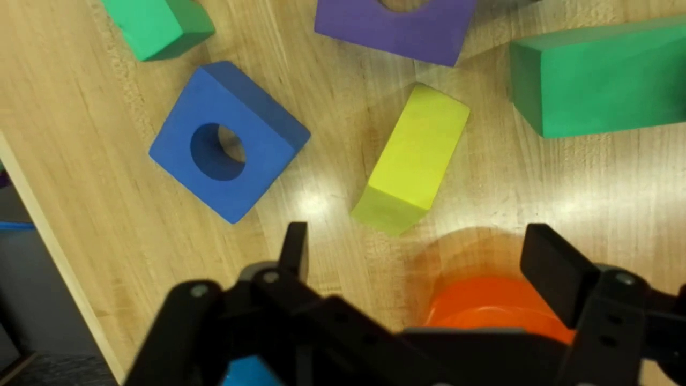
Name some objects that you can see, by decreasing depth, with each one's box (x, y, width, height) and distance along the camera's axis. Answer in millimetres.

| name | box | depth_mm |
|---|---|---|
| blue block with hole | [150, 62, 160, 162] | 254 |
| orange plastic cup | [425, 277, 150, 67] | 242 |
| green block | [102, 0, 112, 61] | 230 |
| yellow block | [351, 84, 119, 151] | 220 |
| purple arch block | [315, 0, 161, 66] | 196 |
| green block | [510, 14, 176, 124] | 154 |

